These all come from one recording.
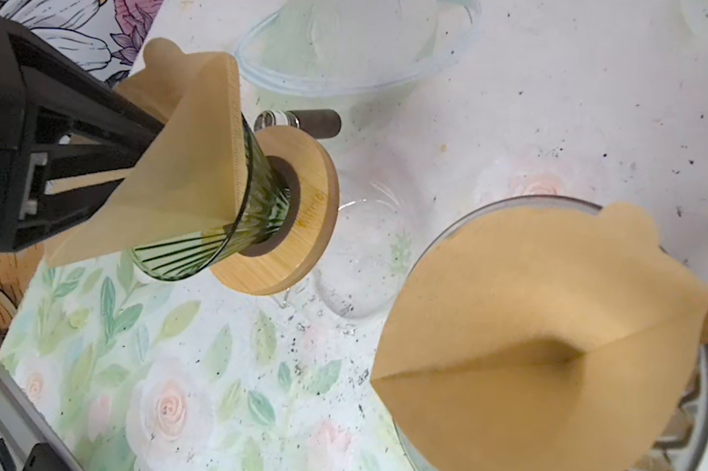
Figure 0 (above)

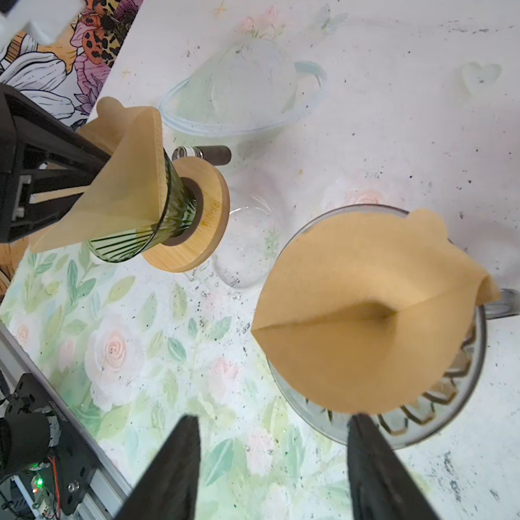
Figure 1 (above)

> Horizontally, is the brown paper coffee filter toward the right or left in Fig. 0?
Right
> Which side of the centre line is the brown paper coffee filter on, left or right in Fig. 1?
Right
